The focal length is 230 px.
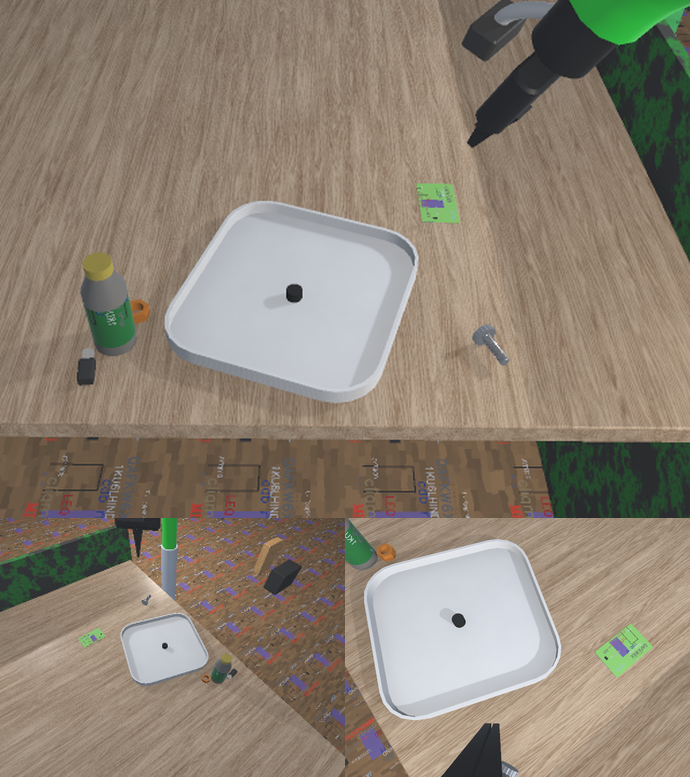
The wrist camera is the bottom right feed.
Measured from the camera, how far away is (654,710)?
1.189ft

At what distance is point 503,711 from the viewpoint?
0.36 meters

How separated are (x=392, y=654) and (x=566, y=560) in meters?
0.34

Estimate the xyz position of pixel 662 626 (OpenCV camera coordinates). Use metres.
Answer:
(0.253, -0.036, 0.402)

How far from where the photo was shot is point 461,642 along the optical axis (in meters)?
0.39

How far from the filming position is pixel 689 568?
0.44m

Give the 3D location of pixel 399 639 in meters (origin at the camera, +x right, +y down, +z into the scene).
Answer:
(-0.192, -0.012, 0.385)

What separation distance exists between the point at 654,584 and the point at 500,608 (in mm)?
286

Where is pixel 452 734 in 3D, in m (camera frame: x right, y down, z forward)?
(-0.096, 0.128, 0.349)

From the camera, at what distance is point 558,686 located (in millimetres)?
371

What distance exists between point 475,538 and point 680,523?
412mm

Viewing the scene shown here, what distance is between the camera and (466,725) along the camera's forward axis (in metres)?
0.35

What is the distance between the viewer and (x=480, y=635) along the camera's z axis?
1.278 feet

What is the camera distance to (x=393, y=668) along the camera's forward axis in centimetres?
37.2

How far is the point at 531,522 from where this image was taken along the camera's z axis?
1.507 ft

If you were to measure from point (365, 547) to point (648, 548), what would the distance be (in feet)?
1.67

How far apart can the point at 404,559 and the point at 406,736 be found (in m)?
0.30
